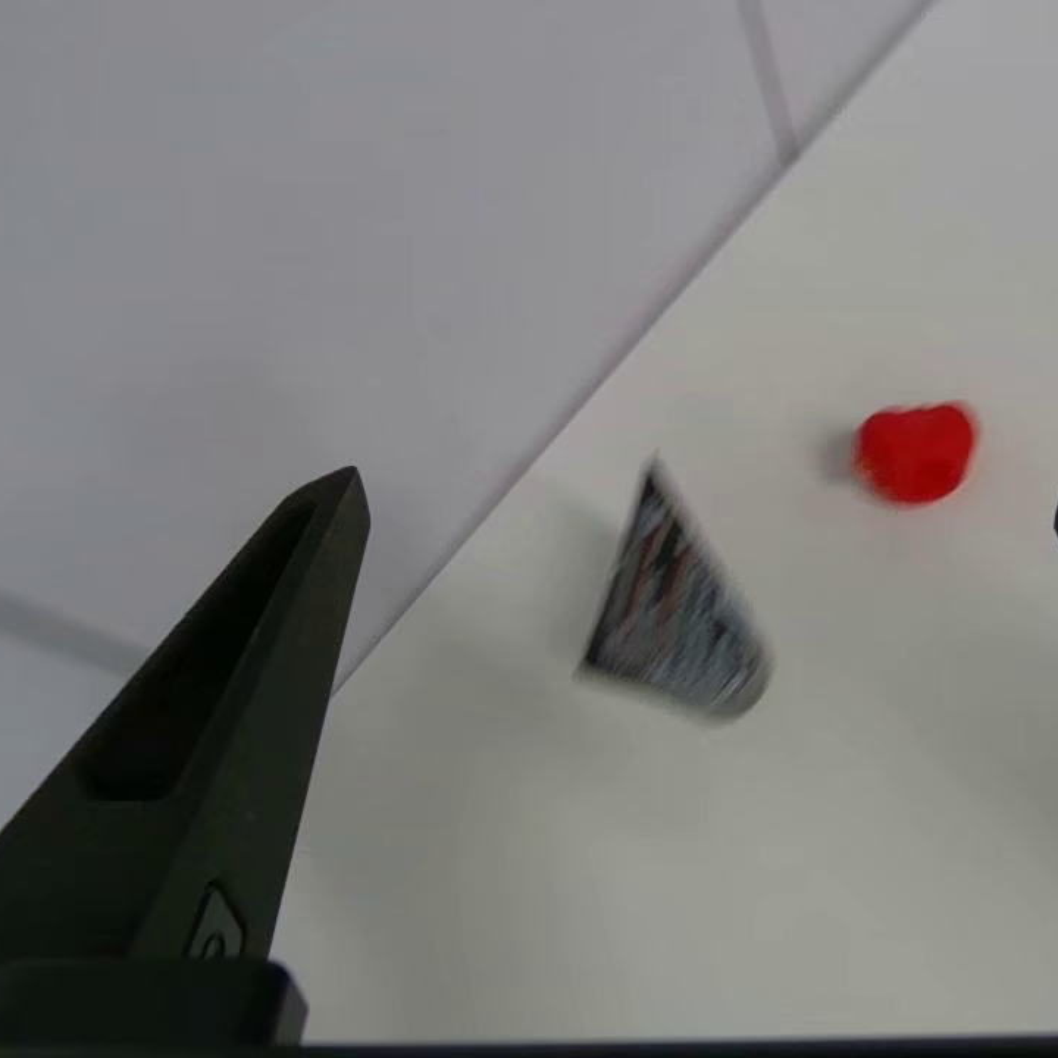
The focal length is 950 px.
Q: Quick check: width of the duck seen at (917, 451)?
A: 0.052m
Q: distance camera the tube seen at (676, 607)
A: 0.330m
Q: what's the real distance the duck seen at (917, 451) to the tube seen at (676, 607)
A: 0.138m
